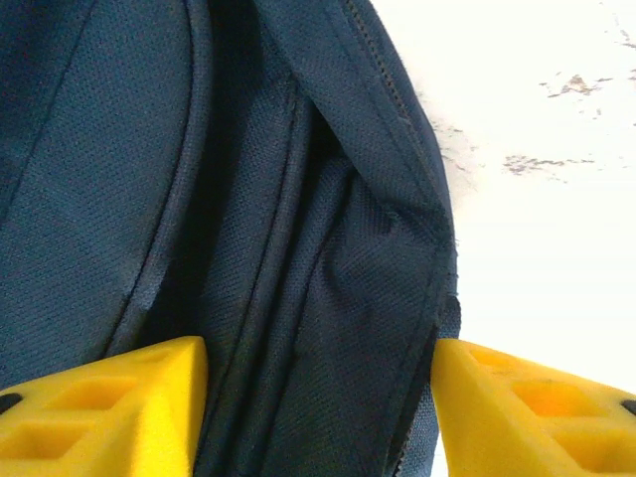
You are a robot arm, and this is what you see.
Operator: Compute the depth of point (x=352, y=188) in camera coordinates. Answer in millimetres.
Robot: about 108mm
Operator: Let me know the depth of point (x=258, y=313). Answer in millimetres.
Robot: about 94mm
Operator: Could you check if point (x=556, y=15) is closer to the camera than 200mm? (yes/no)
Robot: yes
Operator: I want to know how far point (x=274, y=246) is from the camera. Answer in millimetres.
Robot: about 95mm
